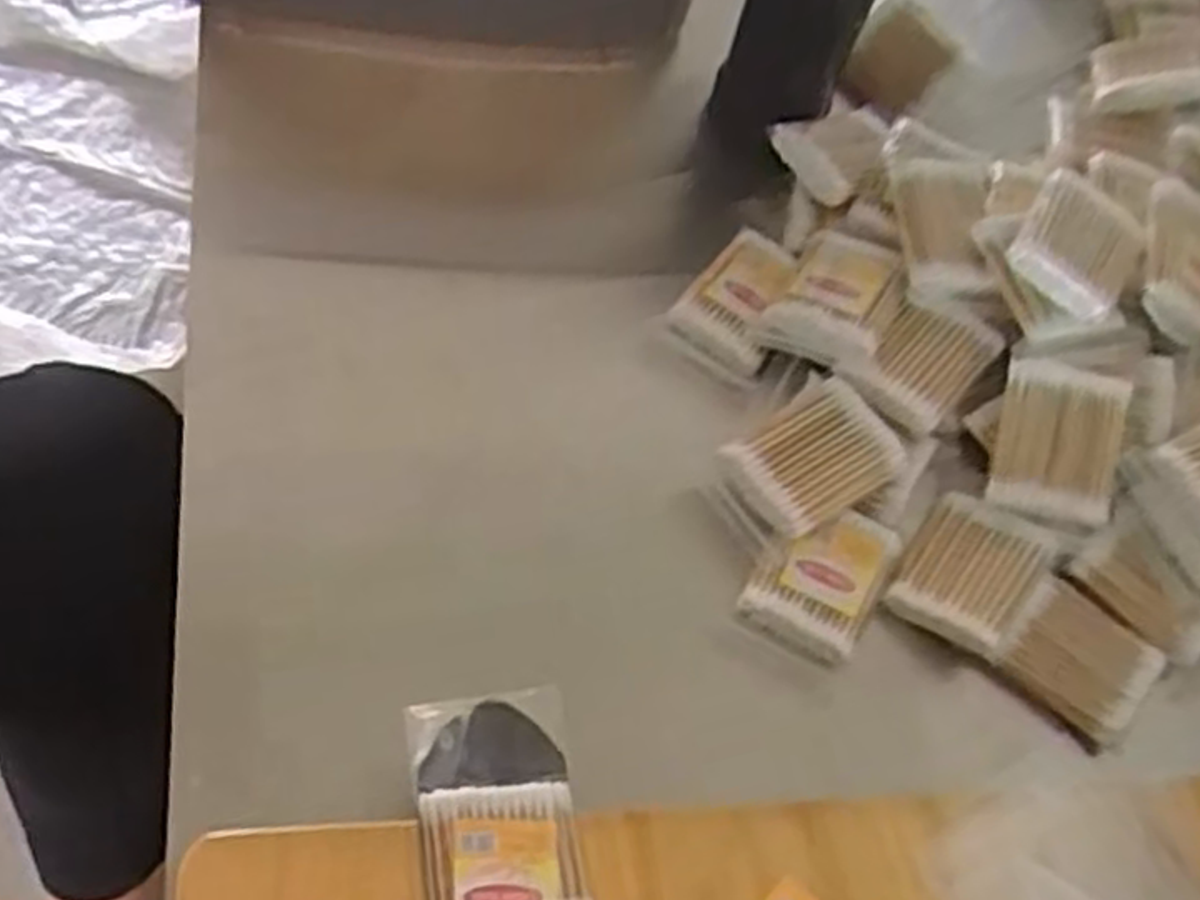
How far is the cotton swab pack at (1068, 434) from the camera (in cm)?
56.5
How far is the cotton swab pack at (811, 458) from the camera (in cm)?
56.8
